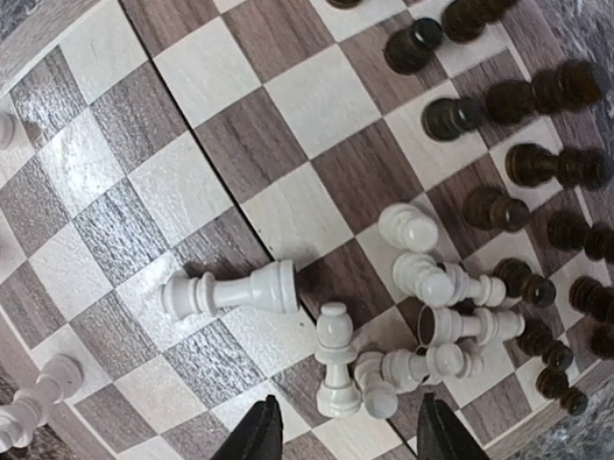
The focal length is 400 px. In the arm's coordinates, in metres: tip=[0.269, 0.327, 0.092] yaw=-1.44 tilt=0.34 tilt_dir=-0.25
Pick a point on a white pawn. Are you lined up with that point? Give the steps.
White pawn: at (339, 396)
Spot straight below the gripper: (335, 354)
Offset right in the picture ≈ 0.002 m
Offset up in the picture ≈ -0.016 m
Picture right, in the arm's axes = (cos(yaw), sin(yaw)) = (cos(-1.44), sin(-1.44)) = (0.130, -0.991)
Picture up, in the arm's axes = (-sin(yaw), cos(yaw)) = (0.991, 0.130)
Move = offset right · picture right + offset up · picture up = 0.002 · (0.130, -0.991) + (-0.016) · (0.991, 0.130) = (-0.016, -0.004) m
New position = tip + move = (0.269, 0.327) + (-0.016, -0.004) = (0.253, 0.323) m
Length of the move = √((-0.016)² + (-0.004)²) = 0.016 m
Lined up (within 0.02 m)? 0.016 < 0.02, so yes
